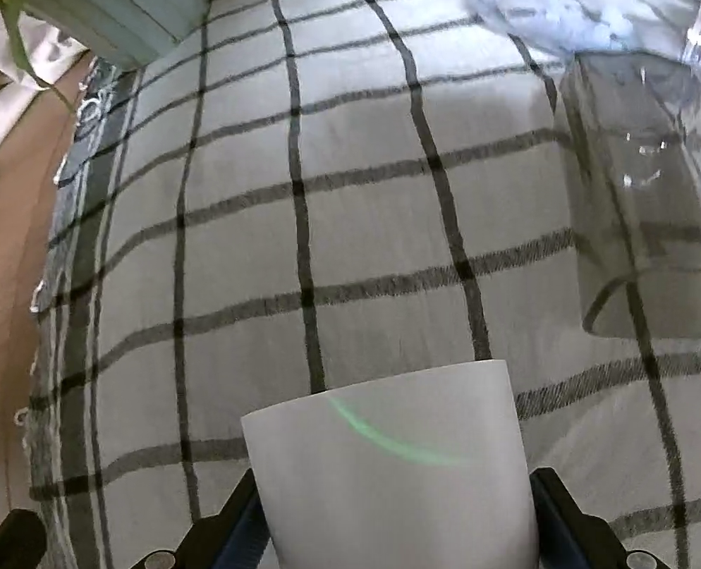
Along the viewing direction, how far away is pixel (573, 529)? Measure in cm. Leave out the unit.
6.9
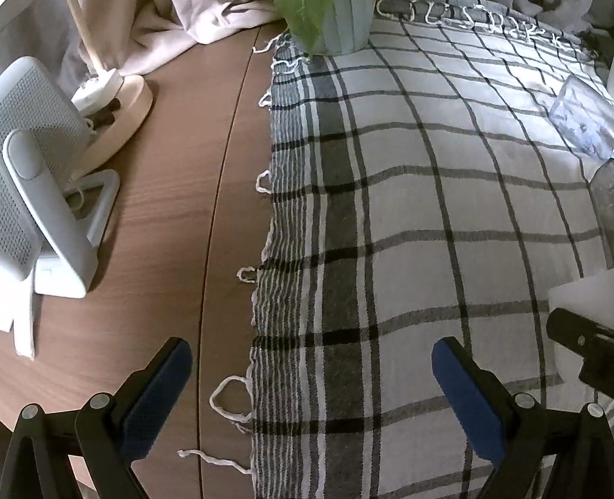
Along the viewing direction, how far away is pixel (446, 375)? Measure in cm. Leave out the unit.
9.0
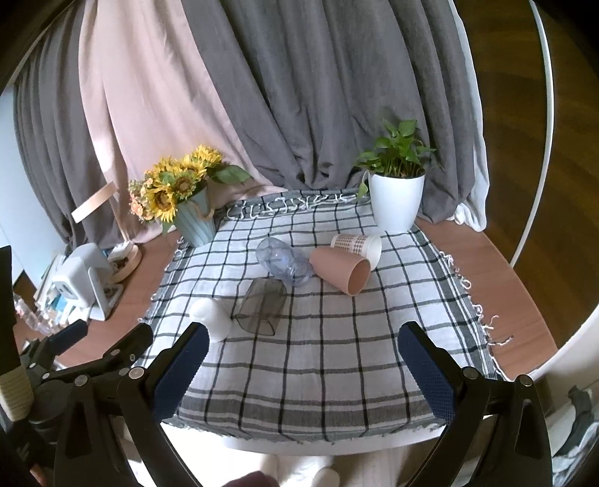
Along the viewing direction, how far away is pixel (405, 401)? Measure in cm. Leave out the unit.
25.7
